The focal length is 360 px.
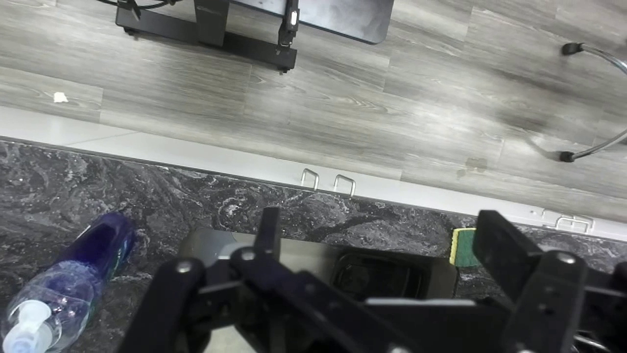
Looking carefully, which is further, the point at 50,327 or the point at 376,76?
the point at 376,76

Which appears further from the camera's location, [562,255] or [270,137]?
[270,137]

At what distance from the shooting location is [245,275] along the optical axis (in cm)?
10.7

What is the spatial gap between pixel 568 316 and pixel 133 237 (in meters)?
0.562

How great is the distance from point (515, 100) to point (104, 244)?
190.2cm

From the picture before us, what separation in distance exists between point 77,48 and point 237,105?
0.580 metres

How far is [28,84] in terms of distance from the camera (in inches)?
49.21

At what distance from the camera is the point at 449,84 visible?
1.668 metres

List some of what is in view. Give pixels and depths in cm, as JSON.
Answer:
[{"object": "bottle", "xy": [98, 255], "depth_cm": 38.9}, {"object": "sponge", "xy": [464, 246], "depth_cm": 71.3}]

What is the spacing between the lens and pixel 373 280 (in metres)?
0.852

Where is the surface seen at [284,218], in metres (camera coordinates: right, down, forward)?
(-0.049, 0.068, 0.607)

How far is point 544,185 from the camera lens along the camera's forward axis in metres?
1.939

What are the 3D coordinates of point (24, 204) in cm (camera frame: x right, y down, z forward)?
(-39.9, 3.6, 49.8)

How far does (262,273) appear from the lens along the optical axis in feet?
0.350

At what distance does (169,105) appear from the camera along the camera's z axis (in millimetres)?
1372

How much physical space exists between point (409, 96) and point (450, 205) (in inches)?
38.35

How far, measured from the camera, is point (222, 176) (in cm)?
56.4

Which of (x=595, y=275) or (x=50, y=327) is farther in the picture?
(x=50, y=327)
